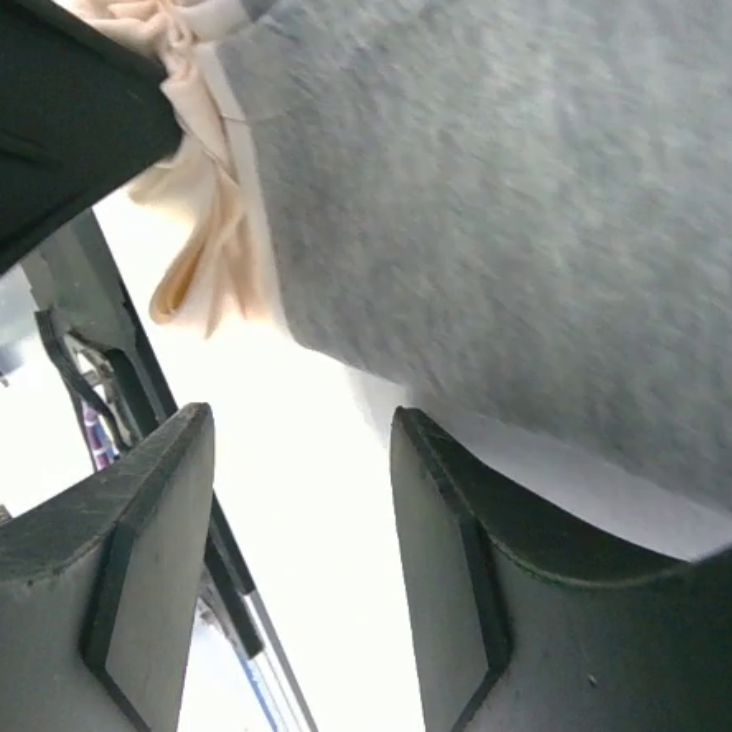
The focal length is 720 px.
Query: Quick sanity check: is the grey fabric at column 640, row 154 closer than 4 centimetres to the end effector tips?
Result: no
